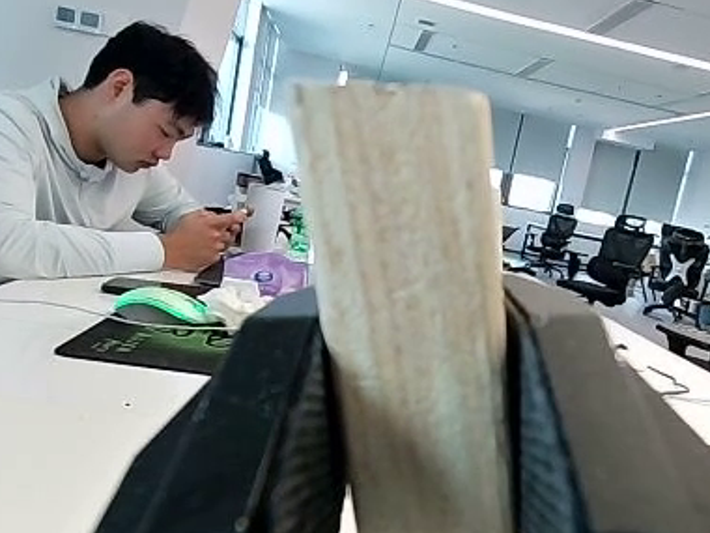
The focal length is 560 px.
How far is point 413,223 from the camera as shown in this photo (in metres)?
0.069

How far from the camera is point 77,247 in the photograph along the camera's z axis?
91.6cm

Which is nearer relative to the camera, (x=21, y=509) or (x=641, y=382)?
(x=641, y=382)

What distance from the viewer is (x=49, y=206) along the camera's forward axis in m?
1.062

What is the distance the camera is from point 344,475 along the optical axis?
0.261 feet

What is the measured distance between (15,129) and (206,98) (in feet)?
1.050

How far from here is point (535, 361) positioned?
0.064 meters

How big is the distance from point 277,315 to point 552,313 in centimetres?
3.7

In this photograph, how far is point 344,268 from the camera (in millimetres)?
71

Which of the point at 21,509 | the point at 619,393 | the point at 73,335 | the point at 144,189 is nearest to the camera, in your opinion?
the point at 619,393

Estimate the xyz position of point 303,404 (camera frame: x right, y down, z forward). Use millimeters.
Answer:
(-6, 16, 65)

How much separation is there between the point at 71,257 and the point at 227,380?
934 mm

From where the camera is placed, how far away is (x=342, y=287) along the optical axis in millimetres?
72

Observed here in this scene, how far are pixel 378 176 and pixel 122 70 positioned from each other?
1.166 metres

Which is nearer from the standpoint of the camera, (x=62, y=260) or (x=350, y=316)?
(x=350, y=316)

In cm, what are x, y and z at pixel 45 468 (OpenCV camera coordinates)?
(-20.1, 13.3, 40.2)

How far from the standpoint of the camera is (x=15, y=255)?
2.844 feet

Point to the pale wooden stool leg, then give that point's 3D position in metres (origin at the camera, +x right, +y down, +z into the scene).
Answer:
(391, 180), at (0.005, -0.011, 0.069)
